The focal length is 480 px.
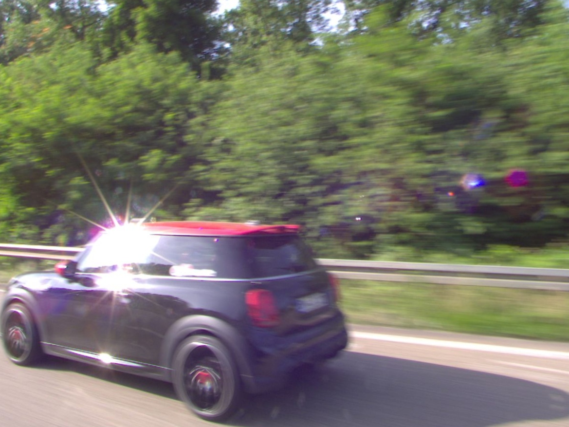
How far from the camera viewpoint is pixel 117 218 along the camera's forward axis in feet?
51.3

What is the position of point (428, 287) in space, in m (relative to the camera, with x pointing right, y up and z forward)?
(2.29, -1.13, 7.64)

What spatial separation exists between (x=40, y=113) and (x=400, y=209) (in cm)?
1161

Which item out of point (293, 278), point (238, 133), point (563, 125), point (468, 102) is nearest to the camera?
point (293, 278)

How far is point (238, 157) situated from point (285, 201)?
2.66 m

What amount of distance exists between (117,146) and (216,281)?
14964 mm

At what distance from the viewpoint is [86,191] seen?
14785mm

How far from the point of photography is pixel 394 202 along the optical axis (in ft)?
38.3

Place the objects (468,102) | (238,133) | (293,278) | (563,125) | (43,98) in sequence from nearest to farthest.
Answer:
(293,278) < (563,125) < (468,102) < (238,133) < (43,98)

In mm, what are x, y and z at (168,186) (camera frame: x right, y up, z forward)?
(-3746, 841, 15390)

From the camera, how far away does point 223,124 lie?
15.6 meters

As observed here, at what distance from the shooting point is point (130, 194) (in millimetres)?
15517

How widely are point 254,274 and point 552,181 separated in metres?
10.1

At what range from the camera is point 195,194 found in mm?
16199

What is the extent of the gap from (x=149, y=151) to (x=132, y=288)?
12938 millimetres

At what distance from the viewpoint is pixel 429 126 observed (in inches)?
524

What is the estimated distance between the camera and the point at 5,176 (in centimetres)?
1514

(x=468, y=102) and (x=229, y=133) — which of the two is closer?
(x=468, y=102)

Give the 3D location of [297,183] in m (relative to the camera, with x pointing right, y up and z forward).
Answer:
(0.39, 0.88, 14.59)

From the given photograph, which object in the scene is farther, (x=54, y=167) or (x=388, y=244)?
(x=54, y=167)

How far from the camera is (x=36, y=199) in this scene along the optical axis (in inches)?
650

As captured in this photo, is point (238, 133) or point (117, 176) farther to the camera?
point (117, 176)

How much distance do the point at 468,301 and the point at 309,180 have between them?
6.30m
